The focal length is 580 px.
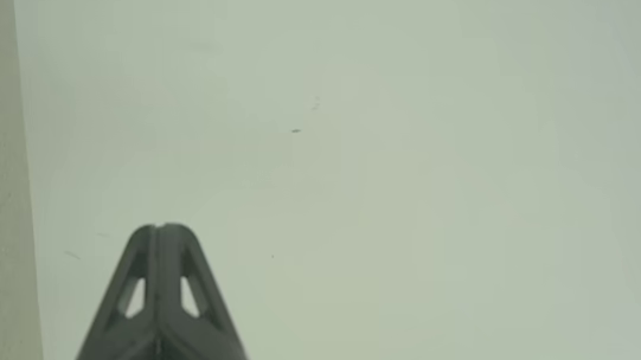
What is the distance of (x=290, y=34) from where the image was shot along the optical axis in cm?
56.9

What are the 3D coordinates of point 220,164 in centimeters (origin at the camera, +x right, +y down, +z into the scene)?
(-10.6, -1.7, 62.2)

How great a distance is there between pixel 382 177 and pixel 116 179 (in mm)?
286

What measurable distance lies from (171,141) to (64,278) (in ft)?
0.782

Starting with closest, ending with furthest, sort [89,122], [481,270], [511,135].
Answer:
[89,122]
[511,135]
[481,270]

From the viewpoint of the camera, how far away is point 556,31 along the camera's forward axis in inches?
23.63

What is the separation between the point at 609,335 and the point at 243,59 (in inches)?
20.86

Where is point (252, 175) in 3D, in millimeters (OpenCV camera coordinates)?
(-73, -5, 634)

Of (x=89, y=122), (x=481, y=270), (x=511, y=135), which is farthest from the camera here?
(x=481, y=270)

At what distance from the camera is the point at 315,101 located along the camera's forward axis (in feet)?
1.989

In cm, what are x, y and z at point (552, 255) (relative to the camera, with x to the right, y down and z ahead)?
(23.9, 8.1, 70.7)

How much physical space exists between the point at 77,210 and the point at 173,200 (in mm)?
114

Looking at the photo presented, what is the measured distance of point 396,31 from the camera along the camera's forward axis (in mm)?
586

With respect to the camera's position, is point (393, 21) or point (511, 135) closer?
point (393, 21)

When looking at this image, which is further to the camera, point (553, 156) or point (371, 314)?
point (371, 314)

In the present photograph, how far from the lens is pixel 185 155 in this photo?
612 millimetres

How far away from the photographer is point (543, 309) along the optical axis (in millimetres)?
739

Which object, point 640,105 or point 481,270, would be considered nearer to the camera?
point 640,105

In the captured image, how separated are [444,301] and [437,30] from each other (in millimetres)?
308

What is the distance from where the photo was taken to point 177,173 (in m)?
0.620

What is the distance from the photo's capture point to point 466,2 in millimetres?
583

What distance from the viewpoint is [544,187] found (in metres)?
0.669

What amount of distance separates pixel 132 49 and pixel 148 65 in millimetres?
23
